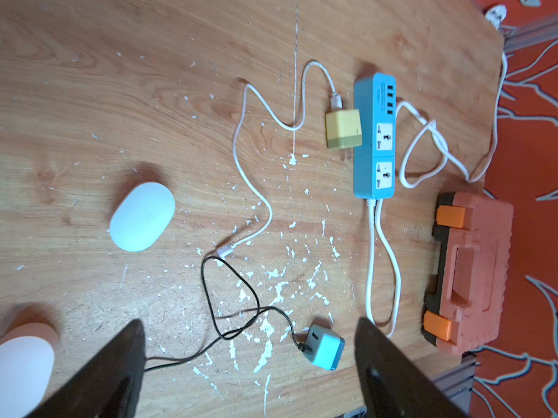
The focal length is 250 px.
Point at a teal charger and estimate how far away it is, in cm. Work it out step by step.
Location: (324, 346)
Endpoints: (305, 341), (341, 354)
Apparent size = √((341 − 305)² + (354 − 341)²) = 38 px
True size ≈ 4.9 cm
Depth = focal length × true size ÷ apparent size = 250 × 4.9 ÷ 38 = 32.2 cm
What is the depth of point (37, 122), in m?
0.19
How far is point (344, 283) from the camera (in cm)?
36.7
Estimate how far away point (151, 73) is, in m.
0.23
